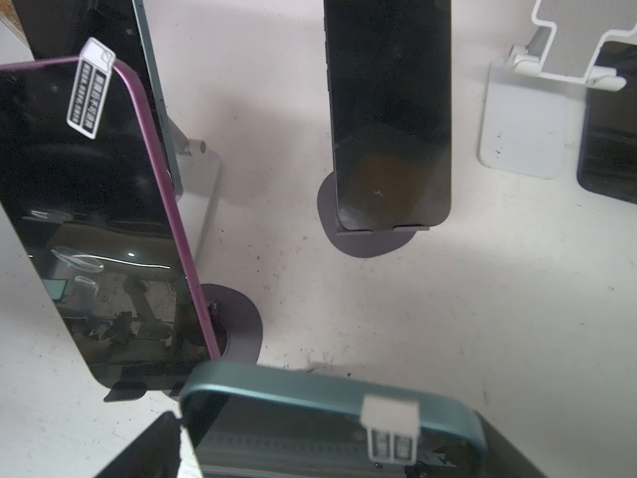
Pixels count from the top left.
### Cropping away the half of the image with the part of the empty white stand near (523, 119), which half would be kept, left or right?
left

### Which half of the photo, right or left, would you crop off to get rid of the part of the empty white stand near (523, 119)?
right

